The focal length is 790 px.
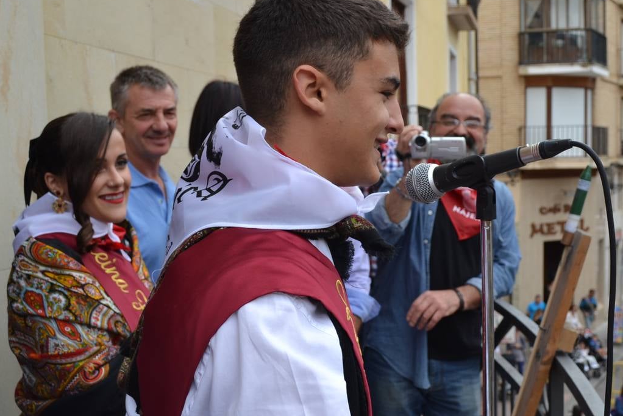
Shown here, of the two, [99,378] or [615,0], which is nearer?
[99,378]

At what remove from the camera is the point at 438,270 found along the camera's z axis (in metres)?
2.98

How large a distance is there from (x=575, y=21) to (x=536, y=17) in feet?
4.13

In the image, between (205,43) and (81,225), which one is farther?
(205,43)

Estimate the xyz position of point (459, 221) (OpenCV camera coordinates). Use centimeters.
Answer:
(57, 5, 297)

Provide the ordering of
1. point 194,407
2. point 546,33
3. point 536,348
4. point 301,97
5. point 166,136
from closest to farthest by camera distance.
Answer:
point 194,407, point 301,97, point 536,348, point 166,136, point 546,33

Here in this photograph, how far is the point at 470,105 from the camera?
129 inches

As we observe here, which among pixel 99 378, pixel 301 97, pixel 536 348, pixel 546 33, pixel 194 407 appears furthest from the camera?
pixel 546 33

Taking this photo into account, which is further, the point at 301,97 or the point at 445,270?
the point at 445,270

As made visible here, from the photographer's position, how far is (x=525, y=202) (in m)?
21.0

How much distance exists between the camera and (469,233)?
117 inches

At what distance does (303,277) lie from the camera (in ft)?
3.92

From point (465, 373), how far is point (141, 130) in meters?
1.70

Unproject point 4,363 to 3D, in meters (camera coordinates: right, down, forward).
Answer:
(-1.15, 0.58, 2.97)

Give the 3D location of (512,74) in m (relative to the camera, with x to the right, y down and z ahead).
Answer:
(5.65, -3.75, 21.97)

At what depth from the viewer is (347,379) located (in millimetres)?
1206

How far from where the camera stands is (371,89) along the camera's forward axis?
1.43 m

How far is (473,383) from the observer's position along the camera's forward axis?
294 centimetres

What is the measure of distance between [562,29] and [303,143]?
2201 cm

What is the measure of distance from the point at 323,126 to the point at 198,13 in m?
3.80

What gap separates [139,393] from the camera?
4.67ft

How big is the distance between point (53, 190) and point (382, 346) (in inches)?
51.8

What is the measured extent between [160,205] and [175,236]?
2.09 meters
